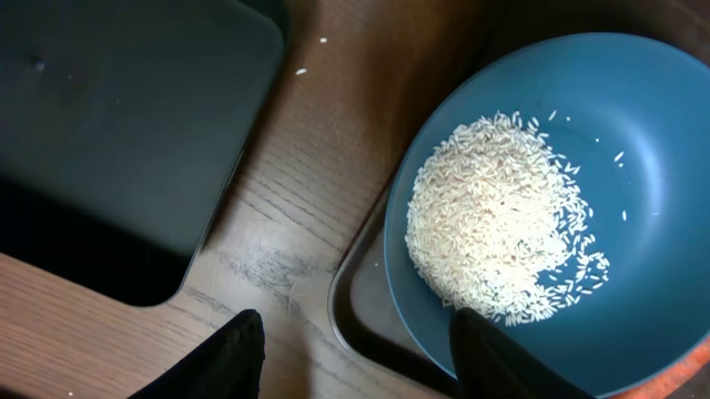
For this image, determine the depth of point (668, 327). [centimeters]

The depth is 21.1 centimeters.

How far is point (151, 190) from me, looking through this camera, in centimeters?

About 22.5 centimeters.

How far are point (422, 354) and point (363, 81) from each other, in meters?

Roughly 0.188 meters.

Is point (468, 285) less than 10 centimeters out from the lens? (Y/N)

N

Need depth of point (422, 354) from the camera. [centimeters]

25.3 centimeters from the camera.

